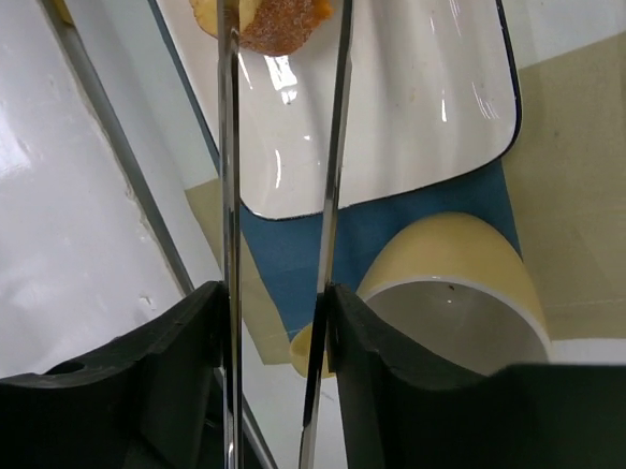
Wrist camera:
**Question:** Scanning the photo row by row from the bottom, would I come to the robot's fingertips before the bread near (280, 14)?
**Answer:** yes

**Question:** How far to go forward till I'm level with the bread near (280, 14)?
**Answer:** 4.6 inches

